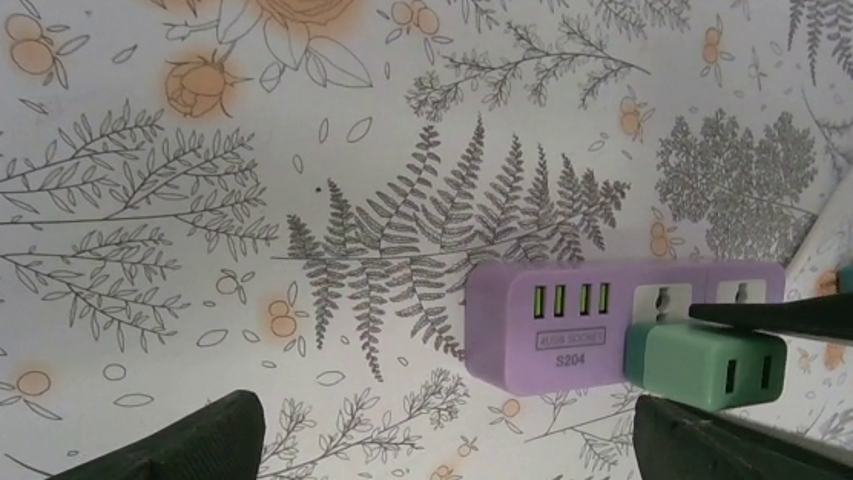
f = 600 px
**Question:** How much left-right adjustment before the fingers are lined up with the strip at (x=571, y=328) (centimetres)?
**Answer:** 4.9 centimeters right

**Question:** Could you work out how far sideways the hand has to go to line up with the plug at (x=706, y=368) (centimetres)?
**Answer:** 9.2 centimeters right

**Question:** How deep is the plug at (x=706, y=368) relative to the fingertips, in the gripper's pointing direction (centimetres)?
**Answer:** approximately 4.5 centimeters

